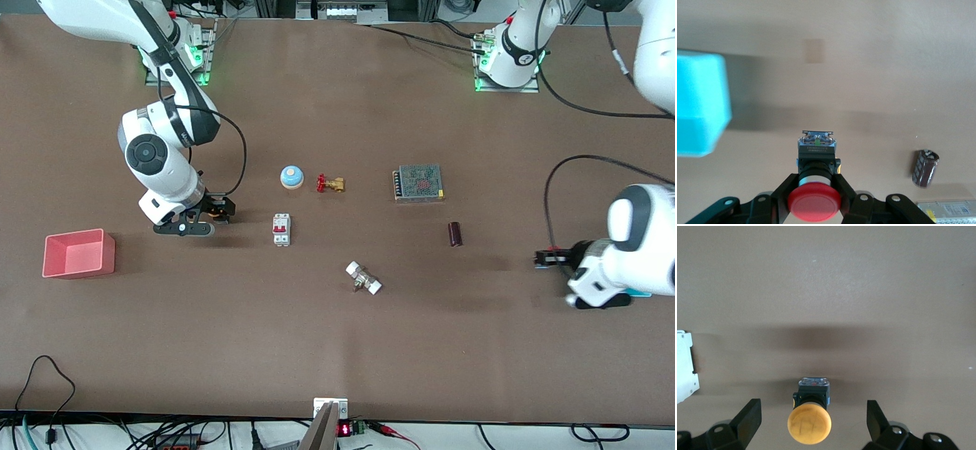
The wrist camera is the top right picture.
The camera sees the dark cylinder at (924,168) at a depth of 297mm.
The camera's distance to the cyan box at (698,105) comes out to 179mm.
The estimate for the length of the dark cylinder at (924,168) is 66mm.
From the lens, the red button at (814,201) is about 124mm away.
